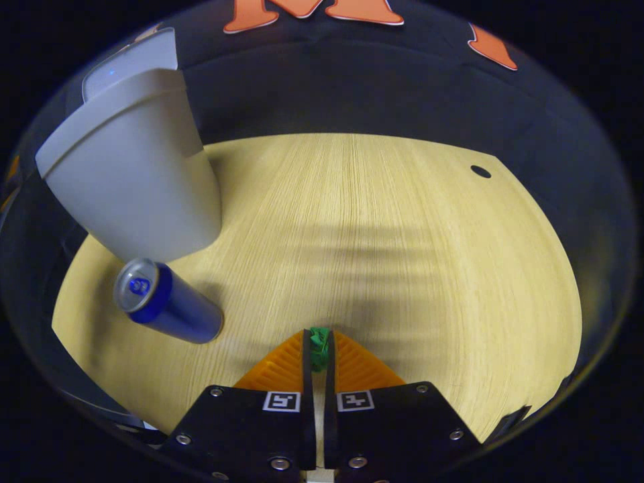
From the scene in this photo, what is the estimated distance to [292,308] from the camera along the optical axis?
0.18m

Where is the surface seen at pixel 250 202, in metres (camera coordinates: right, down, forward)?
(-0.094, -0.060, 0.273)

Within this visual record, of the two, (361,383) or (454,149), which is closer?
(361,383)

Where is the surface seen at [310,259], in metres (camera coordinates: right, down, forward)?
(-0.011, 0.020, 0.209)

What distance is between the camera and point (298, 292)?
18.7 cm

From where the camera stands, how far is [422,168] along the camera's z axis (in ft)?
1.02

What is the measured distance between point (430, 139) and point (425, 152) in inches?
3.65

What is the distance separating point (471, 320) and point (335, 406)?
0.17m

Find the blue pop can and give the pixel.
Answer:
(169, 310)

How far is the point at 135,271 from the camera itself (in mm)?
104

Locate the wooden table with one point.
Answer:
(390, 235)

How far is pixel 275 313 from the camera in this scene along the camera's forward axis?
0.17 meters

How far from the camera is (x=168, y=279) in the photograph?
0.355 ft

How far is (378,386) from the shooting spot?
7.7cm

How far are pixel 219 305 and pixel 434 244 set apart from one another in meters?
0.23

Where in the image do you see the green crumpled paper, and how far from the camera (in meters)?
[318,343], 0.128 meters

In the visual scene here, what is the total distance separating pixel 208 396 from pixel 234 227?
21.8 cm

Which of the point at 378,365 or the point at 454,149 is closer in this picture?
the point at 378,365

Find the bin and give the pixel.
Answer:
(132,181)

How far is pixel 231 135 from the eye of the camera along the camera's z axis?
0.43 m

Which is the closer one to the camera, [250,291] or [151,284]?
[151,284]
